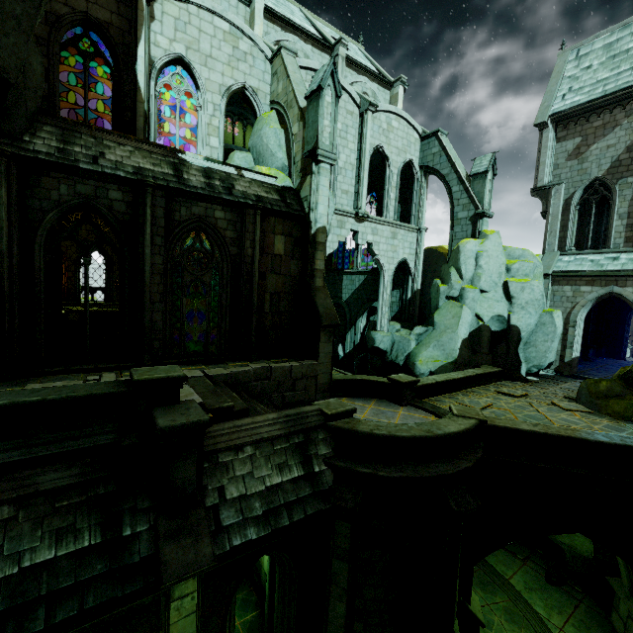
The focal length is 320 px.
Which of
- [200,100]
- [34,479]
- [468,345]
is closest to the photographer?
[34,479]

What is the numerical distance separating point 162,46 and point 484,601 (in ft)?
85.3

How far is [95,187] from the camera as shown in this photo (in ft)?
29.6

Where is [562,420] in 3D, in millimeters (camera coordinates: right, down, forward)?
(8912, 3784, 11477)

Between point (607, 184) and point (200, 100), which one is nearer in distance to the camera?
point (200, 100)

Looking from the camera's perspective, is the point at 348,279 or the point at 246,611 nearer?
the point at 246,611

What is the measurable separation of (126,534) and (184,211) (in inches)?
346

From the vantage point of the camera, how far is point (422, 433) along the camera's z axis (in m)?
8.03

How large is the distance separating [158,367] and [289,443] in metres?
3.51

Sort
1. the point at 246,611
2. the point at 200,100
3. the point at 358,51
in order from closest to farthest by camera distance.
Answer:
the point at 246,611
the point at 200,100
the point at 358,51

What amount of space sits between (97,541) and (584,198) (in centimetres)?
2663

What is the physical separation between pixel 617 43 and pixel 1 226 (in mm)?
31393

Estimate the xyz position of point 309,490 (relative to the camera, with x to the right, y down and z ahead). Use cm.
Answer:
(-17, 406, 740)

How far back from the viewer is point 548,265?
65.0ft

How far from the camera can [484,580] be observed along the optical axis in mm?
13734

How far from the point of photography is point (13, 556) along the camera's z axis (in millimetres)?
4742

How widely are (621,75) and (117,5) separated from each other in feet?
83.6

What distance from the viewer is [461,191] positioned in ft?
64.8

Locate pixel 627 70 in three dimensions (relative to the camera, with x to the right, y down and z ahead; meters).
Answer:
(17.43, -13.77, 17.73)

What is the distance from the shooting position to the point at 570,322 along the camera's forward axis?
749 inches

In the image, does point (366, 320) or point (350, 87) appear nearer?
point (350, 87)

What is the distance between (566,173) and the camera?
19.9 metres

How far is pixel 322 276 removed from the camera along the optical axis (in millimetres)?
12914
